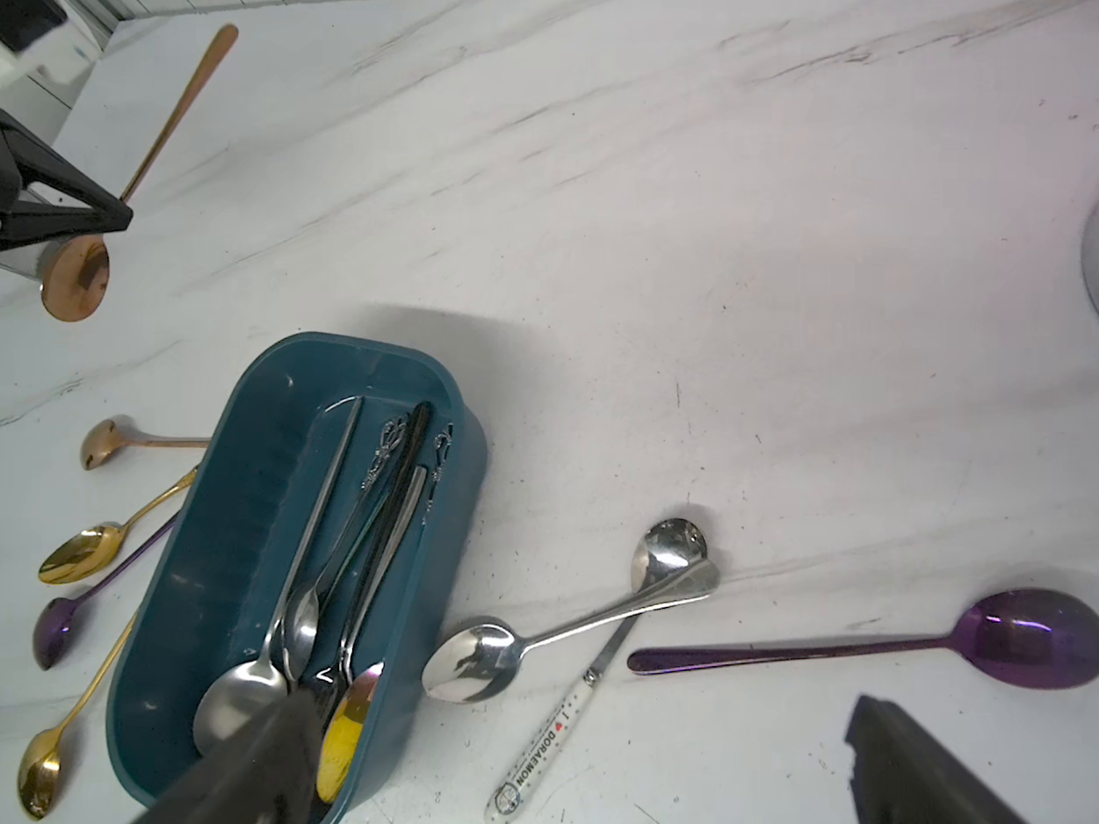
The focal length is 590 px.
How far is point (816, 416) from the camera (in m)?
0.327
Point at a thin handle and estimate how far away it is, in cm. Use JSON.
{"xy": [226, 36], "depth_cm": 61.8}
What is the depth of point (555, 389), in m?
0.377
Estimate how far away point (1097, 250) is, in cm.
30.8
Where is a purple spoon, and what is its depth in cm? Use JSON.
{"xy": [1028, 636], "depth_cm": 25.3}
